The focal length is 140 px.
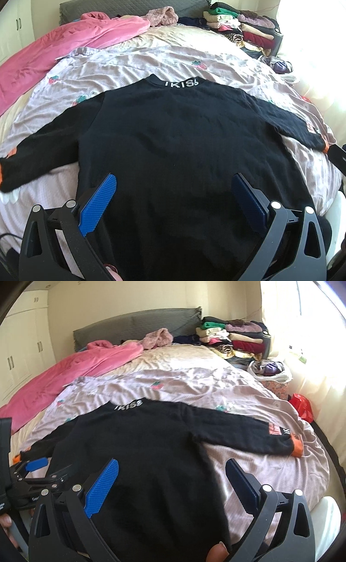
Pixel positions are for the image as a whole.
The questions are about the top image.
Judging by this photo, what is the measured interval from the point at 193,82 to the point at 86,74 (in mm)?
346

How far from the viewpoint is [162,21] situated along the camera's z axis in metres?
1.157

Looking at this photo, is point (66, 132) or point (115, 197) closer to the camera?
point (115, 197)

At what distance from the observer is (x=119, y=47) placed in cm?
62.8

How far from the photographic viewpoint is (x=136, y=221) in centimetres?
15.4

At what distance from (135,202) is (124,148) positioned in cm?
9.0

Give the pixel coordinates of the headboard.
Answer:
[136,1]

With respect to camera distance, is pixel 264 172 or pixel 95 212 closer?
pixel 95 212

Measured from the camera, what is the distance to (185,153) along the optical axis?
0.226m

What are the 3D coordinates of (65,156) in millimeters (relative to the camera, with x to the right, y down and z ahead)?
(-184, 29, 192)

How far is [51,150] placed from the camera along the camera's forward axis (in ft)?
0.635

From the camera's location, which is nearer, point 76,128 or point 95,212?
point 95,212

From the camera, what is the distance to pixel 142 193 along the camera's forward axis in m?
0.177

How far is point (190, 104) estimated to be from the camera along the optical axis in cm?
30.4

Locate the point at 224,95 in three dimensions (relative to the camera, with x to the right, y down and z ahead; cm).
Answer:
(13.3, -11.5, 33.8)

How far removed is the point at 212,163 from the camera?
217 mm

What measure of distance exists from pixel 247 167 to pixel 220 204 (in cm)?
8.2

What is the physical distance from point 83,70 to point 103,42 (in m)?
0.398
